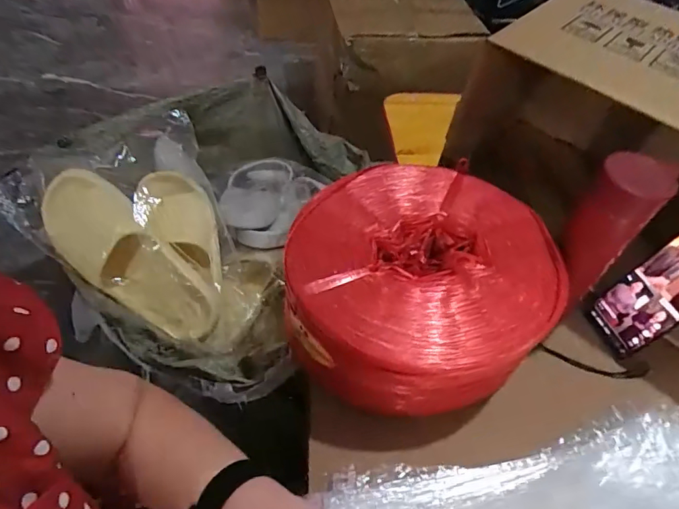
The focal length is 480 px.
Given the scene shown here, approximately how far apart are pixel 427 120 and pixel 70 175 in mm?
669

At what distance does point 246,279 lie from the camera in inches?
27.17

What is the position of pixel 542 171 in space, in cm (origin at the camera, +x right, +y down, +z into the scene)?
(39.5, -16.1, 93.2)

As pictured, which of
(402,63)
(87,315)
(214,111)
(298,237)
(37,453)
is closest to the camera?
(37,453)

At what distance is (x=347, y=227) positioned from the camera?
1.675 feet

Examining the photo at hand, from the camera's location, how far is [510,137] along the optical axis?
2.800ft

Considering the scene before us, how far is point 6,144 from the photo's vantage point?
68.95 inches

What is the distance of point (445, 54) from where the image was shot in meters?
1.461

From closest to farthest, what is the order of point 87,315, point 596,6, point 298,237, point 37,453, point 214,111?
point 37,453 < point 298,237 < point 87,315 < point 596,6 < point 214,111

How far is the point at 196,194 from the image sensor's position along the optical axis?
0.649m

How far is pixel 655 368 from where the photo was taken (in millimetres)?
616

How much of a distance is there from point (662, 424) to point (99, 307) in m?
0.610

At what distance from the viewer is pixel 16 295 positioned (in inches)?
11.56

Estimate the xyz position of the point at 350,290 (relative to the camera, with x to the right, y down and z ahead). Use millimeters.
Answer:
(11, 35, 463)

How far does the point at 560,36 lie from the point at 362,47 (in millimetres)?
916

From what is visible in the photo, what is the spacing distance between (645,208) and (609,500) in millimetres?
276

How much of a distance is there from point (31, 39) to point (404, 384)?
2.399 metres

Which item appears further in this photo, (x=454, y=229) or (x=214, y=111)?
(x=214, y=111)

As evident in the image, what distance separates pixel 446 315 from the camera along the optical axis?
455 millimetres

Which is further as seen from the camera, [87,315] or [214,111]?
[214,111]

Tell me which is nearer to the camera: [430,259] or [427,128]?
[430,259]

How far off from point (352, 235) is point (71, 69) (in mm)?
1953

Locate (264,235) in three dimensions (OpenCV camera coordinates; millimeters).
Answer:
(-111, -29, 710)
